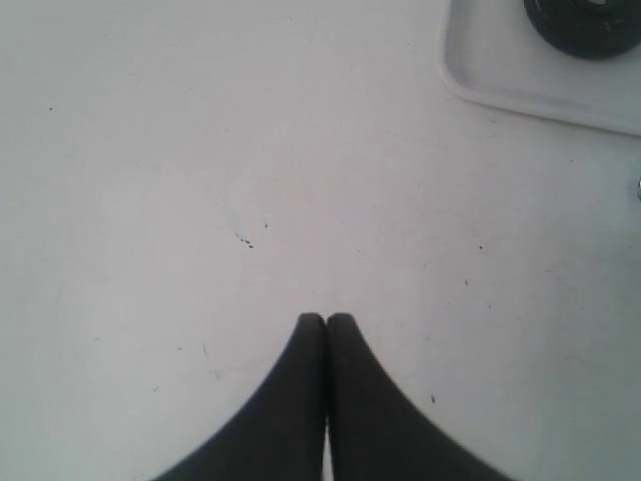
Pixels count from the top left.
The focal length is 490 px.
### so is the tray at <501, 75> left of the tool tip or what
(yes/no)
No

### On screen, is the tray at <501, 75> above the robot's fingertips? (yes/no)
Yes

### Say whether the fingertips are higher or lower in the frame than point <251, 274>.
Lower

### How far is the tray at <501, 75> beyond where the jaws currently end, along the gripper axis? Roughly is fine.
25 cm

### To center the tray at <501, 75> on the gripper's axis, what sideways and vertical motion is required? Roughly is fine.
12 cm right; 4 cm up

